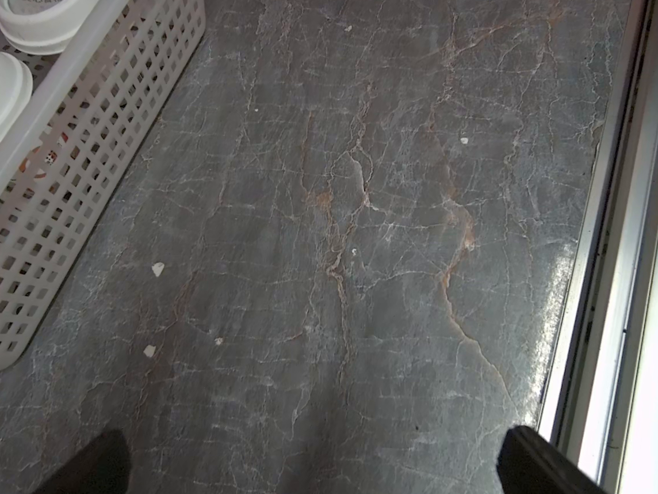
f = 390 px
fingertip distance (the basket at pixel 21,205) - 183 millimeters
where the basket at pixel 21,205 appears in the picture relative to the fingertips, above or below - above
